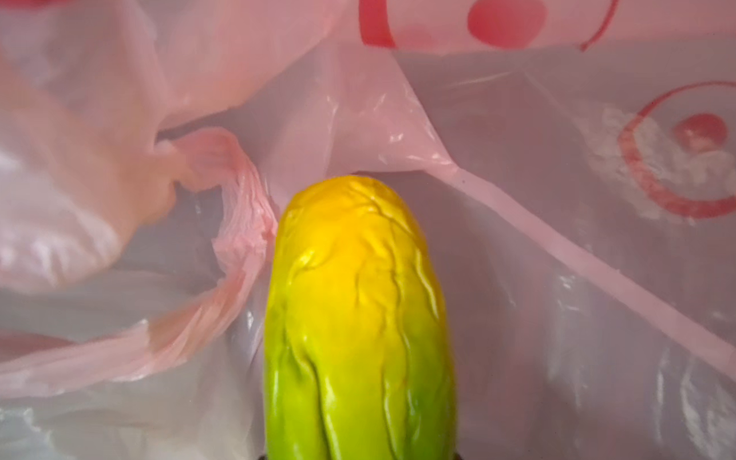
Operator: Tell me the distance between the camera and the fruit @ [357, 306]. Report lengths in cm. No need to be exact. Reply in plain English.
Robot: About 8 cm.
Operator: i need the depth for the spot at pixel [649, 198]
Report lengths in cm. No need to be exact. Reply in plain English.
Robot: Estimated at 21 cm.
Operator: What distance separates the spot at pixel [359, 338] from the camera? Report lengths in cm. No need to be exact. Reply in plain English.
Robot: 8 cm or so.
